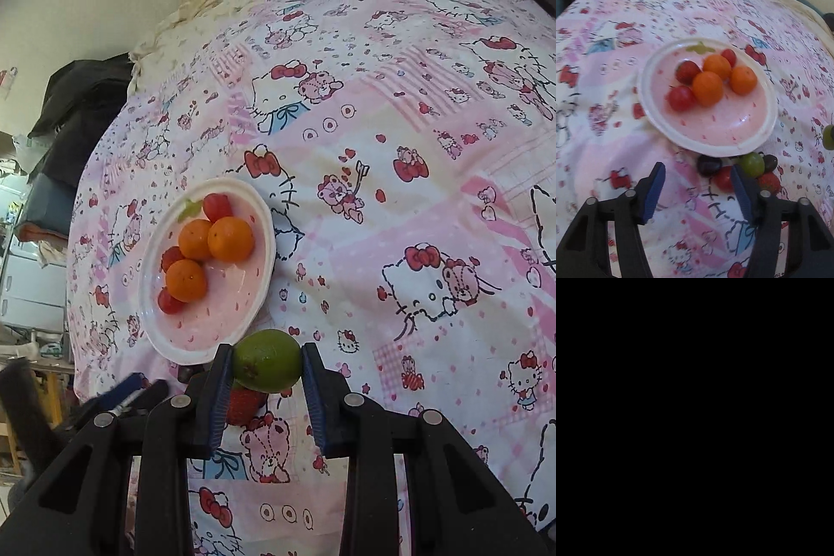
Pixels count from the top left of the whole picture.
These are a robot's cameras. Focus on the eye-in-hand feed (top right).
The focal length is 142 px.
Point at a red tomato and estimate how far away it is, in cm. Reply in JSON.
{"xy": [723, 178], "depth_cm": 14.1}
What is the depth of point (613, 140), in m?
0.14
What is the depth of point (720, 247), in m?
0.10
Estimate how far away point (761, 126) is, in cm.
17.8
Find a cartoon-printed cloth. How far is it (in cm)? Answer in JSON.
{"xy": [581, 143], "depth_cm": 12.0}
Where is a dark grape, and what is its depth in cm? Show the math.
Pixel: (709, 165)
Edges: (696, 164), (720, 169)
Size in the image = sqrt((720 - 696)**2 + (169 - 164)**2) = 25 px
Physical size ~ 2.6 cm
Distance from the camera = focal length * physical size / size in the image = 142 * 2.6 / 25 = 14.8 cm
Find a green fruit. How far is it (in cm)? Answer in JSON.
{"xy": [753, 165], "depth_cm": 14.7}
